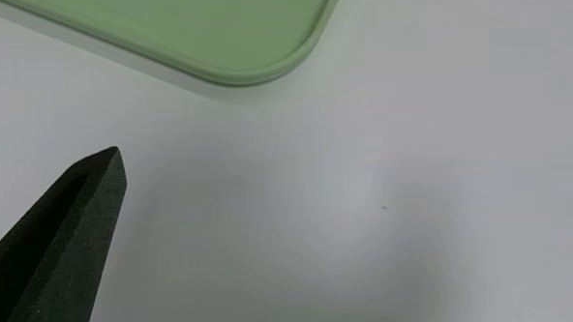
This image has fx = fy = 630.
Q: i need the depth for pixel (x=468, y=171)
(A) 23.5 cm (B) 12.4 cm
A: A
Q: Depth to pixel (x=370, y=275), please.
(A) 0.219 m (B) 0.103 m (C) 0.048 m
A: A
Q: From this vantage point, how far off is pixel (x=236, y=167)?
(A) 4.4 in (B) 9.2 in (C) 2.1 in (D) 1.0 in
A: B
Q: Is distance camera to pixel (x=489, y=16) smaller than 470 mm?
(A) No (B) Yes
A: B
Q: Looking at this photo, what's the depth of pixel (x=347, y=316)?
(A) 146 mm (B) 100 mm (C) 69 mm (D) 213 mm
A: D
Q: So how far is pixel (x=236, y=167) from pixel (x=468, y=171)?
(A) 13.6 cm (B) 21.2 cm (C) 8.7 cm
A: C
